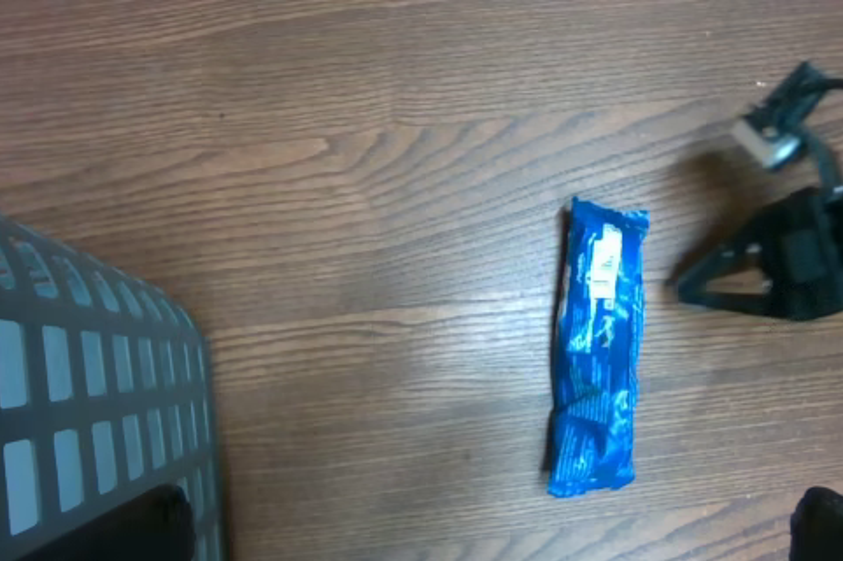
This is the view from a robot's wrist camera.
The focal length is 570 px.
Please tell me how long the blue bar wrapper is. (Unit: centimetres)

18.3 cm

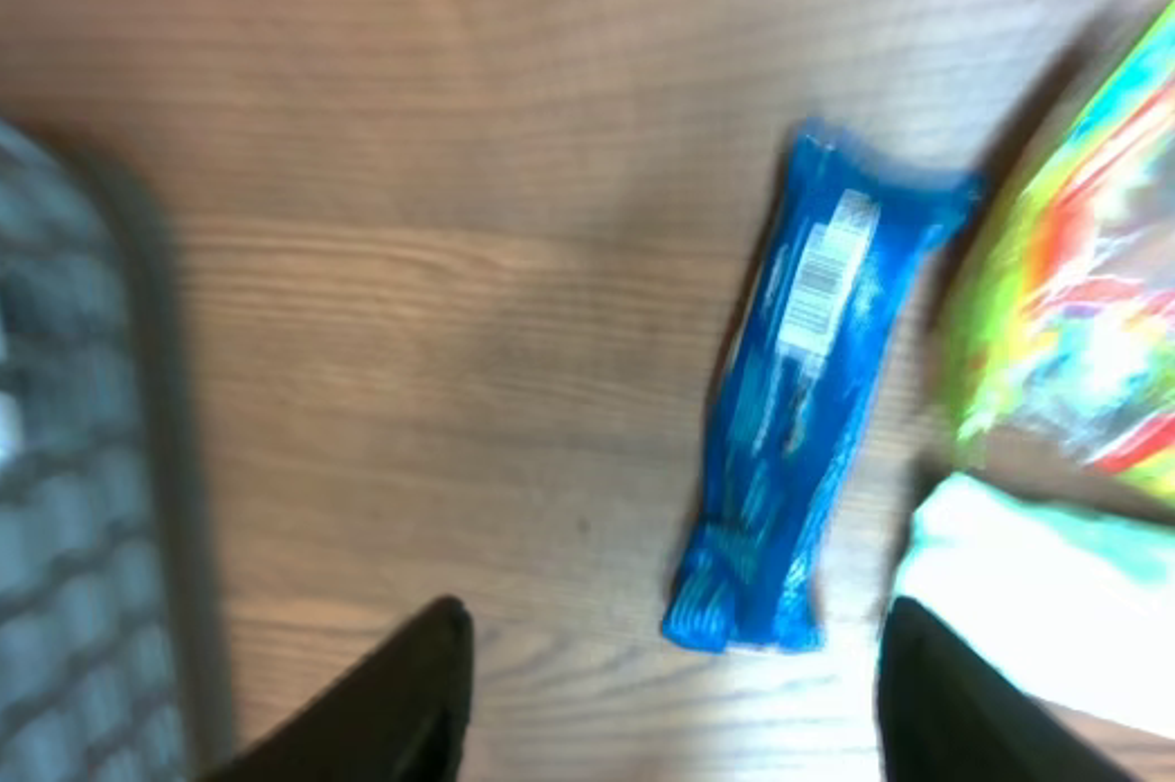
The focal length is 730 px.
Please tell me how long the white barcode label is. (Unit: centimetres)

5.0 cm

